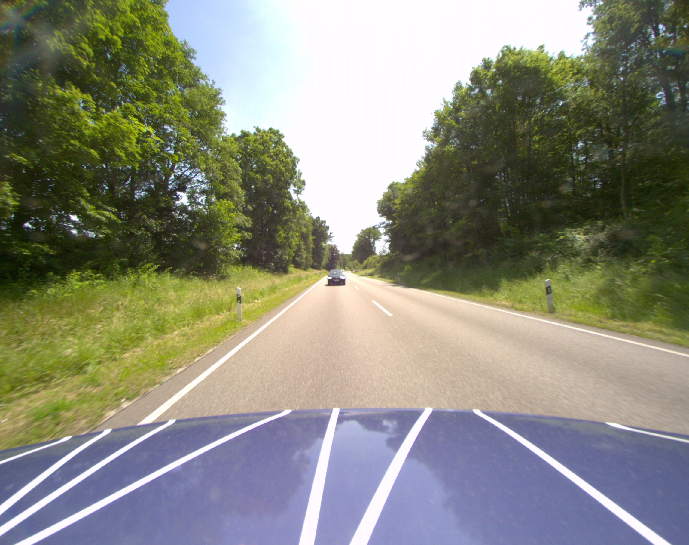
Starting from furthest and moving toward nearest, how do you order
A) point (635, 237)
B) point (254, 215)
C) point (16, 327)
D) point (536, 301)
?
point (254, 215)
point (635, 237)
point (536, 301)
point (16, 327)

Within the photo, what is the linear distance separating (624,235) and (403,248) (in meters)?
53.3

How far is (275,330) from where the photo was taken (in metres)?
7.70

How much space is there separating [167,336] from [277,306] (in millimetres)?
5677

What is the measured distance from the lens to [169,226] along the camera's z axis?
16690mm

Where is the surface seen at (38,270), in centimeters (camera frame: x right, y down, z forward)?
(-1043, -7, 899)

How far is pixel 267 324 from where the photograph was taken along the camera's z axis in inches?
334

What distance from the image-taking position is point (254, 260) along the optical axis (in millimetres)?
36083

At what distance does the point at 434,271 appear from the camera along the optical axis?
112ft

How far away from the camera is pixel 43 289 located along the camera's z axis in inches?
327

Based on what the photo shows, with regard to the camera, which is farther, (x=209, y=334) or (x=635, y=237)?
(x=635, y=237)

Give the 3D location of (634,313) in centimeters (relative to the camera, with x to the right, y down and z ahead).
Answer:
(782, 111, 764)

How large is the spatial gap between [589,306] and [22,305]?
59.7 ft

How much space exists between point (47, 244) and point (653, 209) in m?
34.7

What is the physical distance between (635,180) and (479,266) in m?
11.9

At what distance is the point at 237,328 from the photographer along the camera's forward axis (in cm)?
780

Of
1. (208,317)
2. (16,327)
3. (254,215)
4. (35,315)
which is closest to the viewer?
(16,327)

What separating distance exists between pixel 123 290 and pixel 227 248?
1069 centimetres

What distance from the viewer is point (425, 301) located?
1331cm

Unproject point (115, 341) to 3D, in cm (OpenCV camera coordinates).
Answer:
(-473, 142, 549)

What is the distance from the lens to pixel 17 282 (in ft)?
29.1

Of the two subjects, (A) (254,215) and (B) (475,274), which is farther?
(A) (254,215)

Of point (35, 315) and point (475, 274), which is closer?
point (35, 315)
